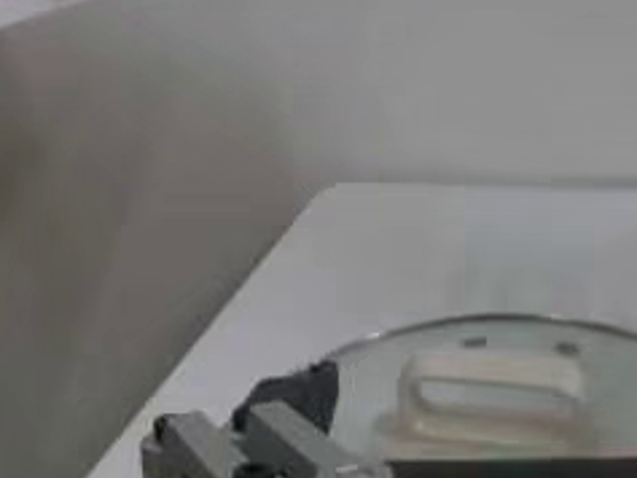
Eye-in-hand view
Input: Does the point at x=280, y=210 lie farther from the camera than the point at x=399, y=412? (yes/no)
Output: yes
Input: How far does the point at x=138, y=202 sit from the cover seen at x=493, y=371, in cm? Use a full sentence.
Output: The Euclidean distance from the cover seen at x=493, y=371 to the point at x=138, y=202 measures 54.1 centimeters.
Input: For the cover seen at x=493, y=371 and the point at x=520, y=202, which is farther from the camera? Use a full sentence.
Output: From the camera's viewpoint, the farther of the cover seen at x=493, y=371 and the point at x=520, y=202 is the point at x=520, y=202.
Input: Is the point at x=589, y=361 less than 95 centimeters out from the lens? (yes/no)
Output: yes
